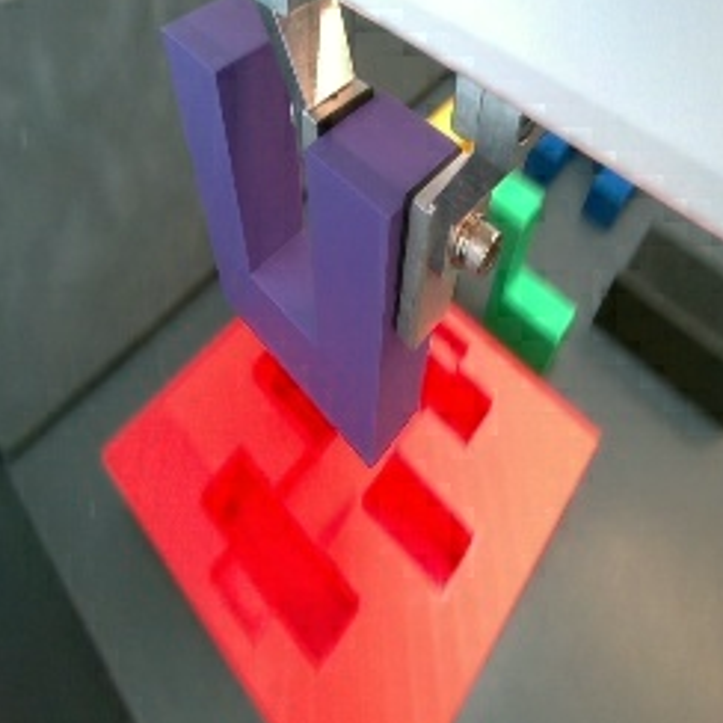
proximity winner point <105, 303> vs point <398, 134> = point <398, 134>
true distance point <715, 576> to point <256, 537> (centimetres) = 31.2
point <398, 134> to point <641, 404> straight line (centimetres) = 33.8
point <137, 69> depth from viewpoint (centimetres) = 37.2
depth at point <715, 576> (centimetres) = 32.3
